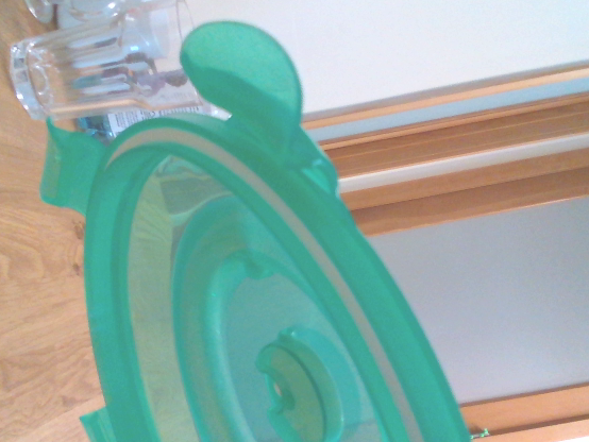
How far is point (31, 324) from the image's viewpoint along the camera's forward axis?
17.81 inches

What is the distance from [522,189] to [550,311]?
0.471 meters

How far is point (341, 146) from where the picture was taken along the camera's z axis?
7.724 ft

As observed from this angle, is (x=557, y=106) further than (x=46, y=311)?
Yes

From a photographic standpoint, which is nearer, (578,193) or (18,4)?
(18,4)

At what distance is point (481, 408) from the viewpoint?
2.414 m

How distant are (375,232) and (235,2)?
1598 millimetres

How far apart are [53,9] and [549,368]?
7.567 feet

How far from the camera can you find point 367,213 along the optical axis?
2519 mm

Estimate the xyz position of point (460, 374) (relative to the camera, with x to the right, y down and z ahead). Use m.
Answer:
(0.619, 0.573, 2.422)

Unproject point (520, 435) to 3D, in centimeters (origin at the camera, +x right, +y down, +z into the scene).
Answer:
(83.3, 79.2, 241.0)

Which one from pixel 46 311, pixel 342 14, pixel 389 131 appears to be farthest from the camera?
pixel 389 131

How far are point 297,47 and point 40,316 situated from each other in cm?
80.3

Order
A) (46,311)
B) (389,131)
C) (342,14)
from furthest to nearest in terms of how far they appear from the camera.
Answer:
(389,131)
(342,14)
(46,311)

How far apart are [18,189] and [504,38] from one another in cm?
102.1

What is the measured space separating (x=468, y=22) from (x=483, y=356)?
157.5 centimetres

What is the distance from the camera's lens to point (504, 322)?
244.1 centimetres

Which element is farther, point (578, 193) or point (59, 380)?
point (578, 193)

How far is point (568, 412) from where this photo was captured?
2411mm

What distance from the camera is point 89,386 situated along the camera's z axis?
1.758 feet

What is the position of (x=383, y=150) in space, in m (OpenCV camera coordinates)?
(0.328, -0.262, 2.394)

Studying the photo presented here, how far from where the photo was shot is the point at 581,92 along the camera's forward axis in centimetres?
233.6

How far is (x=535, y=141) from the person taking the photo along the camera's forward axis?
2379 millimetres
